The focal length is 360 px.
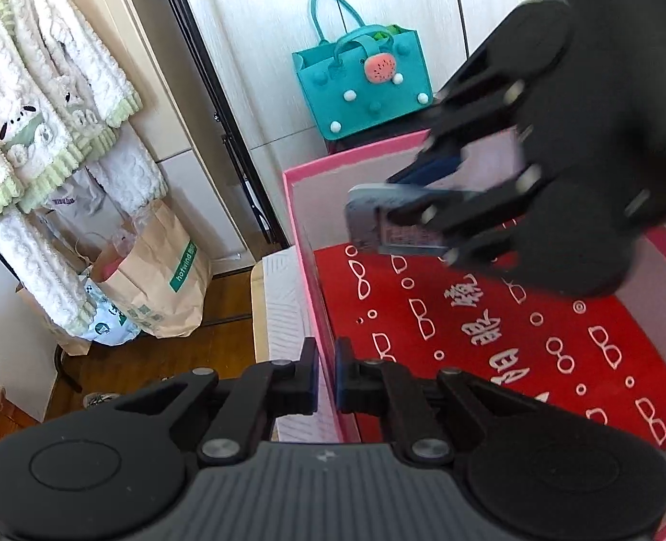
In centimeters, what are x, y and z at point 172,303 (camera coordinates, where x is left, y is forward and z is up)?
(45.0, 93.9, -9.4)

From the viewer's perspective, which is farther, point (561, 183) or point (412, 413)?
point (561, 183)

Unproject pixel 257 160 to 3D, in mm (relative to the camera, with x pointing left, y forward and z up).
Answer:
(216, 985, 318)

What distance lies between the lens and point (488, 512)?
0.043 metres

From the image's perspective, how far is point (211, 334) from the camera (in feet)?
3.879

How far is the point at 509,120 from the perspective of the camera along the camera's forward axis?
0.440ft

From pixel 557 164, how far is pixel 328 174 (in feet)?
0.602

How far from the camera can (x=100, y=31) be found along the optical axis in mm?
674

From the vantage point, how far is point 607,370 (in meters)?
0.163

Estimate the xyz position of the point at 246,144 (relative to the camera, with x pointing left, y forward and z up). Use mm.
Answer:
(241, 946, 354)

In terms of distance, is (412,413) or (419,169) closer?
(412,413)

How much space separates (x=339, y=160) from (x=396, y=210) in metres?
0.084

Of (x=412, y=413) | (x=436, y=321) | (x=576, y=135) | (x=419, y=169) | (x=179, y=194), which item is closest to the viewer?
(x=412, y=413)

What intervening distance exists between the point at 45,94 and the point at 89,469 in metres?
0.878

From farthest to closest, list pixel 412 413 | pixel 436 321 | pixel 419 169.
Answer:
pixel 436 321, pixel 419 169, pixel 412 413

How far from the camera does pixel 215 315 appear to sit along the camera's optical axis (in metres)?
1.211

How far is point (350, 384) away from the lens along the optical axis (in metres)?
0.101

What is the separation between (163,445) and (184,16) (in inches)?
37.71

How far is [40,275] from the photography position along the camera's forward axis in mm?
576

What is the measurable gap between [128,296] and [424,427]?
97.3 centimetres

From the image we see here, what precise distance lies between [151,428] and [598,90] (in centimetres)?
16.2

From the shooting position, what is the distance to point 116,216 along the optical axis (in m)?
1.031

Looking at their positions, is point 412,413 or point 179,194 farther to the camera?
point 179,194
